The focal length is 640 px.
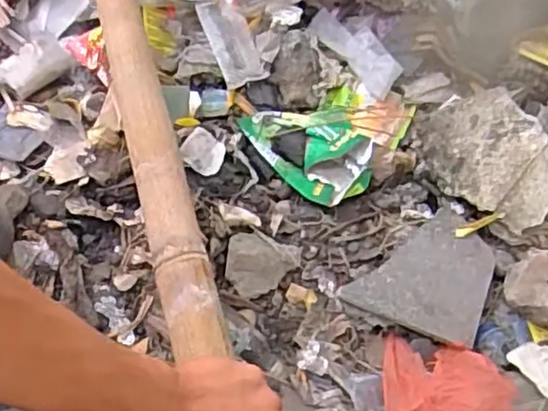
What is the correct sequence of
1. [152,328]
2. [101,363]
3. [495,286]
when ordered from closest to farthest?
1. [101,363]
2. [152,328]
3. [495,286]

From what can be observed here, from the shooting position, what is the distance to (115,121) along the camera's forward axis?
67.6 cm

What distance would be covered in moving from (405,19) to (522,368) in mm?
426

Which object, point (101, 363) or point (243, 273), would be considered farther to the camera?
point (243, 273)

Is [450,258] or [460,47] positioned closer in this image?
[450,258]

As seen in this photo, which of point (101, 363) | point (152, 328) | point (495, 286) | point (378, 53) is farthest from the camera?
point (378, 53)

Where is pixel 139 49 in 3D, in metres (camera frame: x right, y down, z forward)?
(-0.131, -0.152, 0.615)

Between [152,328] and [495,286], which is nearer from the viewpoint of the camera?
[152,328]

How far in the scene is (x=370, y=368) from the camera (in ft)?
2.038

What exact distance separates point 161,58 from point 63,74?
0.118m

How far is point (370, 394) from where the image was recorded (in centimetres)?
60.4

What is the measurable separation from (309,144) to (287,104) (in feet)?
0.213

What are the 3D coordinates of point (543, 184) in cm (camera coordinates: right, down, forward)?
(27.8, -2.2, 68.5)

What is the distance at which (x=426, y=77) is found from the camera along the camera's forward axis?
2.561 feet

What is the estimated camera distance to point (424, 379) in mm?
601

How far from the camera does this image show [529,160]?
2.268ft

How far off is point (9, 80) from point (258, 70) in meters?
0.284

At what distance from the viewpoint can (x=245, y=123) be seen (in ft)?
2.409

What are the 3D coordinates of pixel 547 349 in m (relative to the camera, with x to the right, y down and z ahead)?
(0.257, 0.135, 0.634)

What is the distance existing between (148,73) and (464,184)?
13.72 inches

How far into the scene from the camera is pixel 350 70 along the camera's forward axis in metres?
0.787

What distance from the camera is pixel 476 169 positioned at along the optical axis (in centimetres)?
69.7

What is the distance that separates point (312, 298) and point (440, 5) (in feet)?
1.395
